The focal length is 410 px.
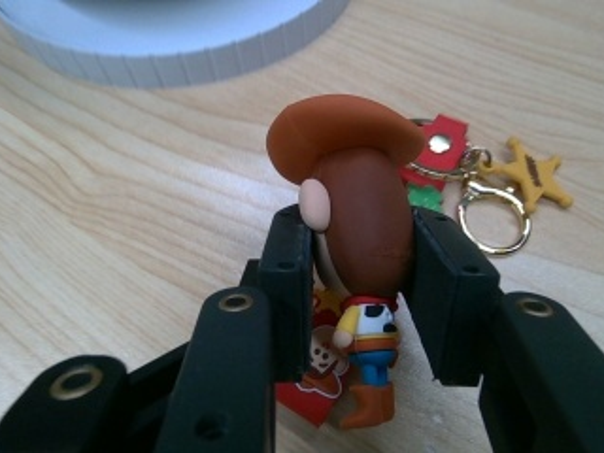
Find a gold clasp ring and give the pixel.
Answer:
(493, 221)

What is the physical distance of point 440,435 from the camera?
103 mm

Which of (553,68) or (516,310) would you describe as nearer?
(516,310)

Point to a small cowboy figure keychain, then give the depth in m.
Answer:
[355, 189], 0.091 m

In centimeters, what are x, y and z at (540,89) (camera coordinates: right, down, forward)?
(9.5, -5.4, 15.6)

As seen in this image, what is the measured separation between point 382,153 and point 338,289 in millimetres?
34

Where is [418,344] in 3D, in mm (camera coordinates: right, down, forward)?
(33, 33, 113)

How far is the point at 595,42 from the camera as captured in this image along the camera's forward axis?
0.552ft

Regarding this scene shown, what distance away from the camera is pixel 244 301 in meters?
0.07

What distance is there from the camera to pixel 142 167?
0.15 meters

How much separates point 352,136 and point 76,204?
0.10 meters

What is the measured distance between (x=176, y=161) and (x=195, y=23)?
0.06 meters

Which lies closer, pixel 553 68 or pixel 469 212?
pixel 469 212

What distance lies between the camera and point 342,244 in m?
0.09

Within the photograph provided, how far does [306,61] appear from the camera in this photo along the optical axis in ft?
0.55

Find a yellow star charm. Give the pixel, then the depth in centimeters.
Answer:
(529, 174), 13.3 centimeters

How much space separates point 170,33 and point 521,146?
135 mm

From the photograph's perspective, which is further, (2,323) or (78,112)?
(78,112)

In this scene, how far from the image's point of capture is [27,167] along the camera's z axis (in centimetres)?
14.8

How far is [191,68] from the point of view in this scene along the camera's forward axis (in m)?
0.16
